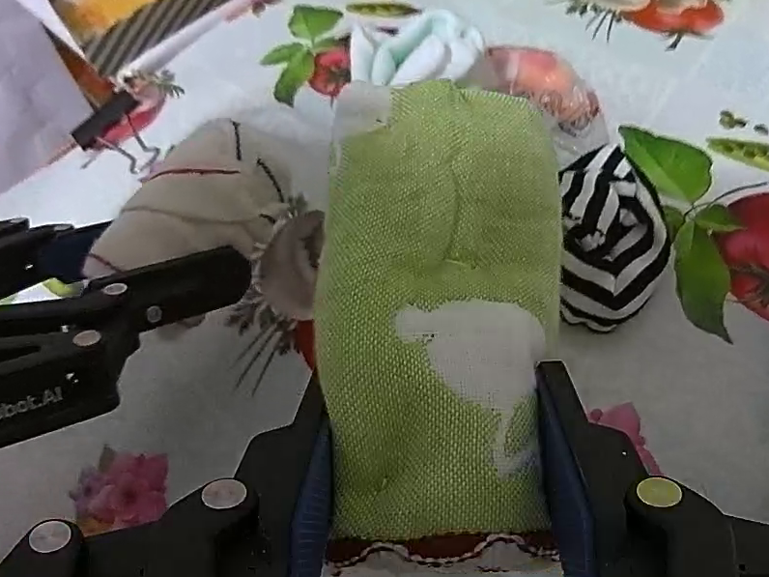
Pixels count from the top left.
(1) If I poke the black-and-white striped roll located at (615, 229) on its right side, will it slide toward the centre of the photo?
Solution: yes
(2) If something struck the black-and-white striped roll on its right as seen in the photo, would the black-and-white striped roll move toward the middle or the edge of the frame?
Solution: the middle
